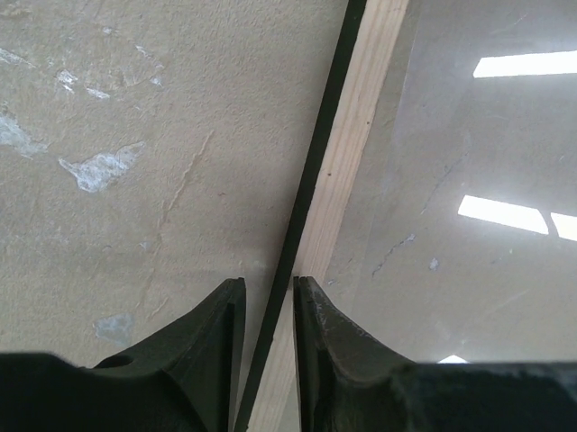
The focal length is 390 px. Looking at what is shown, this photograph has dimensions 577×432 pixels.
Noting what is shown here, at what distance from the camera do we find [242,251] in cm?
16.9

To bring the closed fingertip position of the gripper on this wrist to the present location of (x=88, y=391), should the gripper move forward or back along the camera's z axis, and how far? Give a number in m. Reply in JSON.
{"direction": "back", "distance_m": 0.108}

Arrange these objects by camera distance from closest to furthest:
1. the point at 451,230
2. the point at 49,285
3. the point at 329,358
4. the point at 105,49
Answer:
the point at 329,358, the point at 105,49, the point at 49,285, the point at 451,230

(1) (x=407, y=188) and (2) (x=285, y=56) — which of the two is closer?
(2) (x=285, y=56)

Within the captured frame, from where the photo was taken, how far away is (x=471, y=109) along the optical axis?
0.171 m

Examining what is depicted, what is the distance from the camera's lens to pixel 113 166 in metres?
0.147

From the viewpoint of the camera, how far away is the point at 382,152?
16.8 centimetres

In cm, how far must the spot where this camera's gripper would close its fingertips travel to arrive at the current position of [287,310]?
2.7

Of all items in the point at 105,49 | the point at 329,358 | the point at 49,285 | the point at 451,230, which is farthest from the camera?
the point at 451,230

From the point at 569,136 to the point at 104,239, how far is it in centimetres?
21.8

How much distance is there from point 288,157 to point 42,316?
0.398ft

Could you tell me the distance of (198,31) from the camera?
13.9 cm

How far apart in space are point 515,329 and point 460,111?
0.134m

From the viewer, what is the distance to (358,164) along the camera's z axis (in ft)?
0.529

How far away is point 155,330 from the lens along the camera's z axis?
172 millimetres

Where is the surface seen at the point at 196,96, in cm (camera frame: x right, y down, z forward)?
(-3.4, -4.5, 14.6)

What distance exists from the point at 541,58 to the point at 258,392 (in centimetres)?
19.9

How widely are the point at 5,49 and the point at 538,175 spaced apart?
229 millimetres

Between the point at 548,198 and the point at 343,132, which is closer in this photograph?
the point at 343,132

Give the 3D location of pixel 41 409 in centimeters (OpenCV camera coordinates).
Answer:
(-2.1, 1.7, 3.3)

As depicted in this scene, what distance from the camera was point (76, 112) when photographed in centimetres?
13.9

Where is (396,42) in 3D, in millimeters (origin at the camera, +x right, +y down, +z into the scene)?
(43, -69, 155)

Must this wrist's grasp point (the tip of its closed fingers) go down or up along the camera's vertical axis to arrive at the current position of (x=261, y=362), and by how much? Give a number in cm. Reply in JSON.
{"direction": "down", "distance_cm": 4.2}

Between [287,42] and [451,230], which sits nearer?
[287,42]

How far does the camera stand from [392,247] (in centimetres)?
18.5

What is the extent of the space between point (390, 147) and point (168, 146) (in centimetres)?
9.3

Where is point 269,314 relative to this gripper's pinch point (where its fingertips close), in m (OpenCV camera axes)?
(-0.002, 0.019, 0.028)
